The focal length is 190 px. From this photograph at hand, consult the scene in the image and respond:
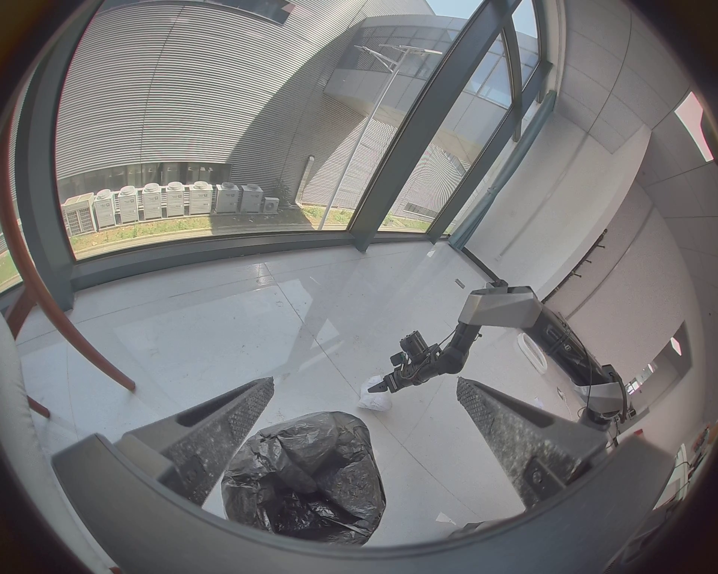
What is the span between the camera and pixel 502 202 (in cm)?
251.7

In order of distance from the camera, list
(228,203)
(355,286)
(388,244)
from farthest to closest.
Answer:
(388,244) > (355,286) > (228,203)

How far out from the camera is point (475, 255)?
9.830ft

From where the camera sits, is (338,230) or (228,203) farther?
(338,230)

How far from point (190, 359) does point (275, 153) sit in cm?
76.0

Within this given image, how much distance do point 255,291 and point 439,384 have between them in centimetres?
85.1

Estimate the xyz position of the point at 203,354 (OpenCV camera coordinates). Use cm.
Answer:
(-43.2, 18.8, 44.0)

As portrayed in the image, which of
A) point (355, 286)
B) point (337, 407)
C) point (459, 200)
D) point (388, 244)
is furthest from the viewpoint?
point (459, 200)

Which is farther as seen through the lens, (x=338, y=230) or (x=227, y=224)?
(x=338, y=230)

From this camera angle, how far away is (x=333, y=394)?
1.803 ft

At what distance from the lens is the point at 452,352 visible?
37.1 cm

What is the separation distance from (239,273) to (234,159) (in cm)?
43.0

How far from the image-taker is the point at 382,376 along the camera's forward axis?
673 mm

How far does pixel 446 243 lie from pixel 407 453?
2945 millimetres

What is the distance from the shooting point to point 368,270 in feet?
3.813

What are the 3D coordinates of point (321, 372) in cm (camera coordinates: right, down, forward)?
(-11.9, 27.0, 58.4)

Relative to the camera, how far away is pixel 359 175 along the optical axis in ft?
3.308

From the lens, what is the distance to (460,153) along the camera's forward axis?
155.8 centimetres

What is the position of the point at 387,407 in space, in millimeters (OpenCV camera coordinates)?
(87, 360, 524)

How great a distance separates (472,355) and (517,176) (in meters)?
3.040

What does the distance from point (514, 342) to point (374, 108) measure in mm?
2153

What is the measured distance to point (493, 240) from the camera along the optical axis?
2.763 meters

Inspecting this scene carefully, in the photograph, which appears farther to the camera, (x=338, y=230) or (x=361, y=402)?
(x=338, y=230)
